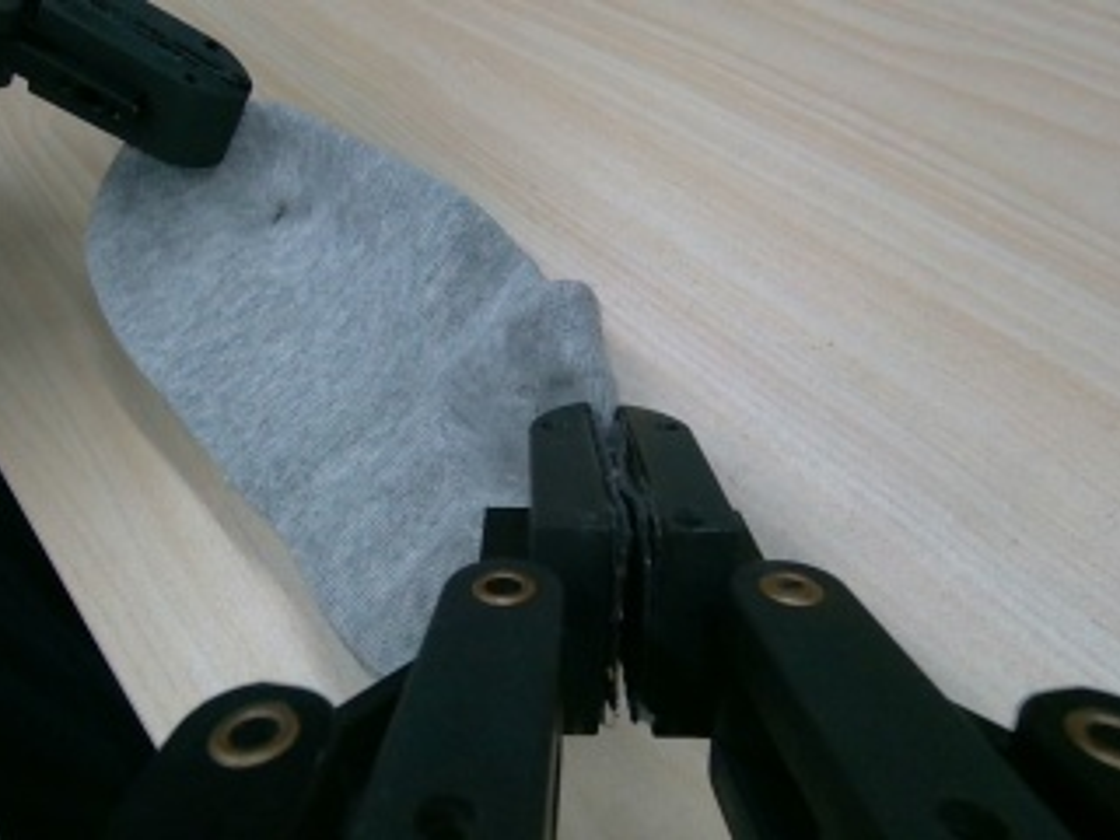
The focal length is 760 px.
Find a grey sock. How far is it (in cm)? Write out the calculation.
Position in the image: (351, 334)
Endpoints: (218, 463), (443, 186)
Apparent span = sqrt((443 - 218)^2 + (463 - 186)^2) = 357 px
Physical span: about 8.4 cm
Depth = focal length * physical span / apparent span = 760 * 8.4 / 357 = 17.9 cm
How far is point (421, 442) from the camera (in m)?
0.156
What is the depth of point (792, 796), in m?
0.064
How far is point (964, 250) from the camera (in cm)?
17.9
